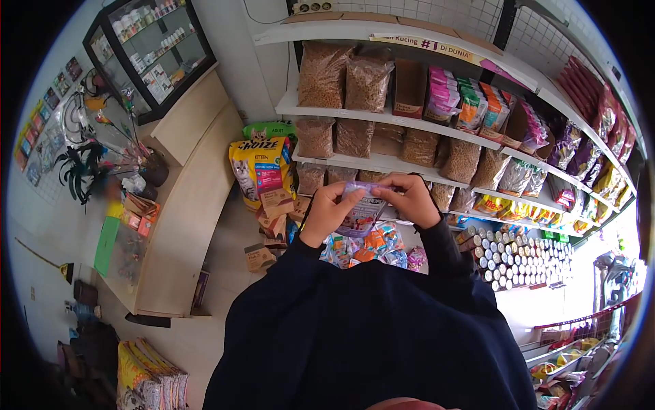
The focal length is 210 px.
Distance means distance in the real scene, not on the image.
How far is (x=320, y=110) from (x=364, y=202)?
0.458m

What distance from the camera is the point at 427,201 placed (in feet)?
1.053

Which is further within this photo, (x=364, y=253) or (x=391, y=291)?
(x=364, y=253)

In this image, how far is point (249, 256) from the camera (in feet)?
3.822

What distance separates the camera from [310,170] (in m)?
1.045

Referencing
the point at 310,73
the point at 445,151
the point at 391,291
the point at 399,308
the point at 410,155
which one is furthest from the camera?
the point at 410,155

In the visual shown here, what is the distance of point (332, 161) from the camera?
936mm

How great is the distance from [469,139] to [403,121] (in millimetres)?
260

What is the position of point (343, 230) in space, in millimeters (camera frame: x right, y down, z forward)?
(26, 38, 420)

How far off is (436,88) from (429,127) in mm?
158

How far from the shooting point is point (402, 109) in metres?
0.604

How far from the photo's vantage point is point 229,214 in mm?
1434

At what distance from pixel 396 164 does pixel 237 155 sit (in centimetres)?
89.3

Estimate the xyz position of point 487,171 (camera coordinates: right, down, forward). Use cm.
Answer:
(67.3, -17.1, 70.9)

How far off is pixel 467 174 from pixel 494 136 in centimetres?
24.6

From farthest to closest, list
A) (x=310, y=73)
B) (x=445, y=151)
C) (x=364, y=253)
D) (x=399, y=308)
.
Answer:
(x=364, y=253) → (x=445, y=151) → (x=310, y=73) → (x=399, y=308)

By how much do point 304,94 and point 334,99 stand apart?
10.3 cm

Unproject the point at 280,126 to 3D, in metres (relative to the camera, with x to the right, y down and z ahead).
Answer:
(-0.307, -0.522, 1.208)

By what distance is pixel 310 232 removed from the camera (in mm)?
347

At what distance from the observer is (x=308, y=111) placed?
0.671 m

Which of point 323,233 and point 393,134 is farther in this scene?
point 393,134

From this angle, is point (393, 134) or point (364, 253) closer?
point (393, 134)

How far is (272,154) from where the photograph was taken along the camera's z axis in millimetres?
1129
